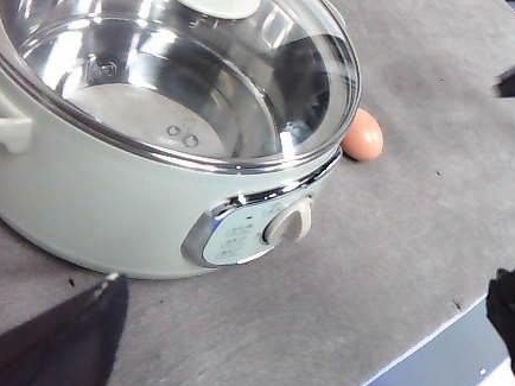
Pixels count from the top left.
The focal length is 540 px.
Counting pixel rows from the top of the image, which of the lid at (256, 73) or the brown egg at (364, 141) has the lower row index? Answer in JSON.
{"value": "the lid"}
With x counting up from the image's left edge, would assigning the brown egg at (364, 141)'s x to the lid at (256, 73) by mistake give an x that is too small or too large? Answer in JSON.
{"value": "too large"}
